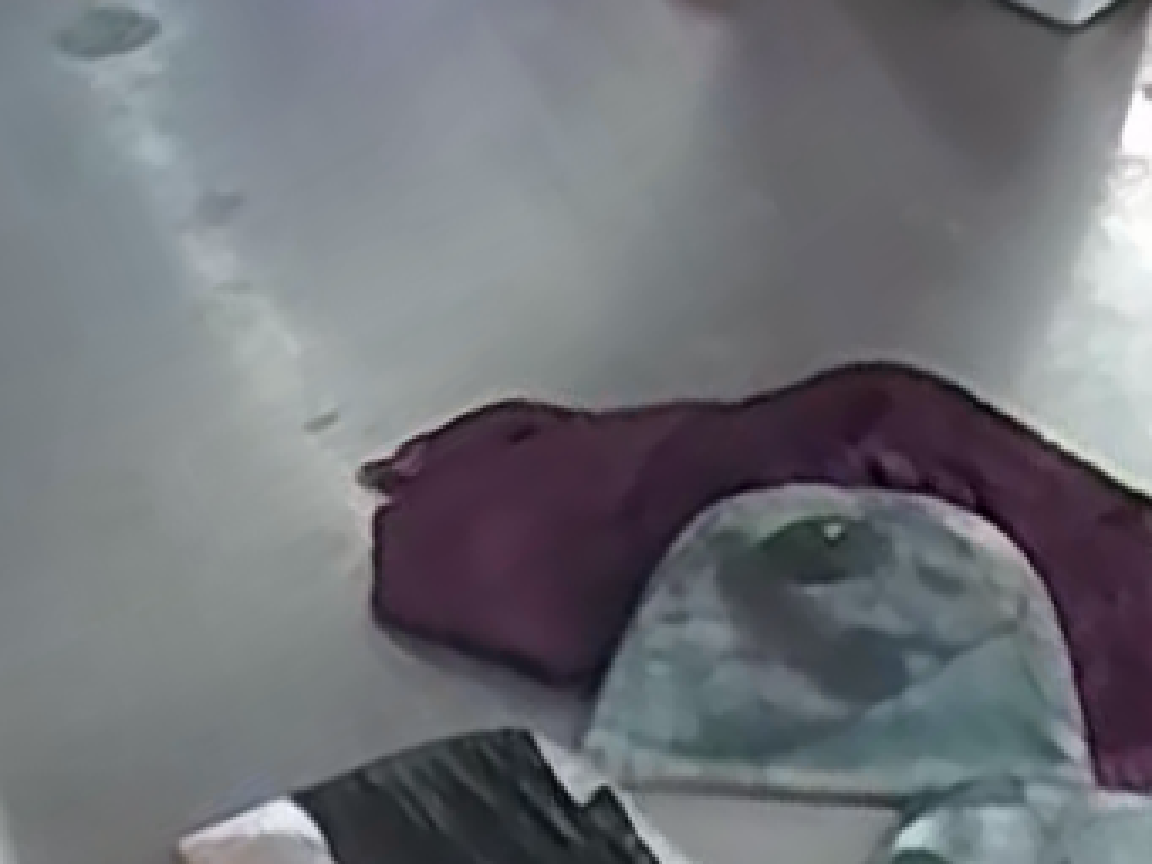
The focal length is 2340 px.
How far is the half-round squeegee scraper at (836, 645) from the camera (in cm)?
41.7
